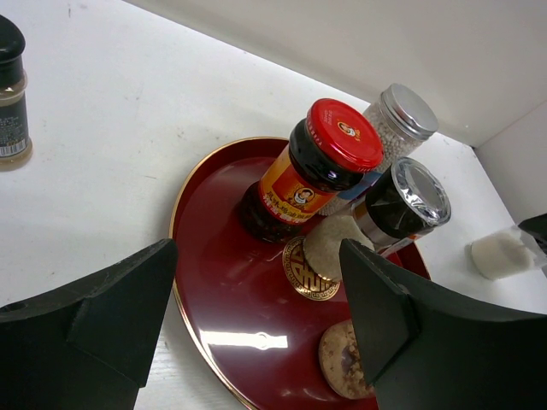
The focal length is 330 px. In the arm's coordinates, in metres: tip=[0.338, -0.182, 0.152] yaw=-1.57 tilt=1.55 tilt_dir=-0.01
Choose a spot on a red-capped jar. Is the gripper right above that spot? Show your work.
Red-capped jar: pixel (335, 145)
Spot straight below the gripper: (180, 322)
Gap right in the image ~ 0.056 m
Gap up in the image ~ 0.095 m
Image right, in the arm's axes = (cos(yaw), sin(yaw)) = (cos(-1.57), sin(-1.57)) = (0.001, -1.000)
Image up, in the arm's axes = (-sin(yaw), cos(yaw)) = (1.000, 0.001)
Move = gap right * image right + gap up * image up = 0.056 * (0.001, -1.000) + 0.095 * (1.000, 0.001) = (0.095, -0.056) m
New position = tip + move = (0.338, -0.182) + (0.095, -0.056) = (0.433, -0.238) m
Length of the move = sqrt(0.095**2 + (-0.056)**2) = 0.110 m
Lined up (within 0.02 m)? 0.110 >= 0.02, so no
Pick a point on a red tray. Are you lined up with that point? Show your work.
Red tray: pixel (257, 324)
Spot straight below the gripper: (180, 322)
Gap right in the image ~ 0.070 m
Gap up in the image ~ 0.018 m
Image right, in the arm's axes = (cos(yaw), sin(yaw)) = (cos(-1.57), sin(-1.57)) = (0.001, -1.000)
Image up, in the arm's axes = (-sin(yaw), cos(yaw)) = (1.000, 0.001)
Move = gap right * image right + gap up * image up = 0.070 * (0.001, -1.000) + 0.018 * (1.000, 0.001) = (0.018, -0.070) m
New position = tip + move = (0.338, -0.182) + (0.018, -0.070) = (0.356, -0.252) m
Length of the move = sqrt(0.018**2 + (-0.070)**2) = 0.072 m
Lined up (within 0.02 m)? 0.072 >= 0.02, so no
